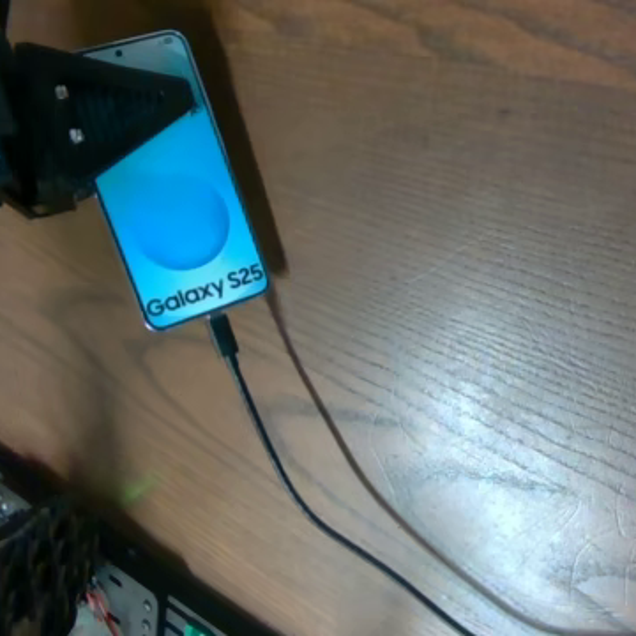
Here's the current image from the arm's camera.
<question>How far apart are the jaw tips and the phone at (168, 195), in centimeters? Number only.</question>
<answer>23.7</answer>
